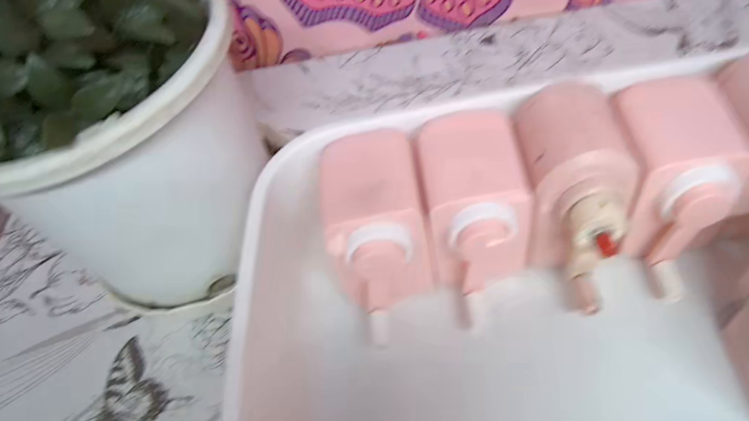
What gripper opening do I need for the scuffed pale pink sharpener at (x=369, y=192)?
5.1 centimetres
